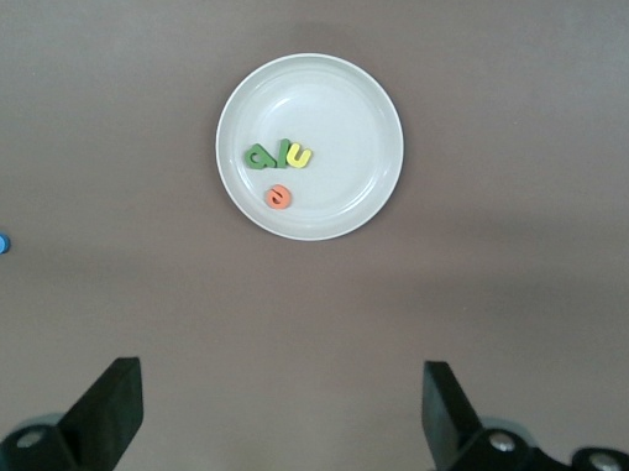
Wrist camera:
**Question:** relative position of the beige plate located at <340, 109> wrt fingertips in gripper coords
Round it. Answer in a sentence.
**Answer:** The end effector reaches the beige plate located at <340, 109> with its fingertips after moving 2 inches to the right, 4 inches up and 15 inches forward.

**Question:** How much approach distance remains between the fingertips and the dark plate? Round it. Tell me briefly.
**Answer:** No dark plate in view, so I can't say.

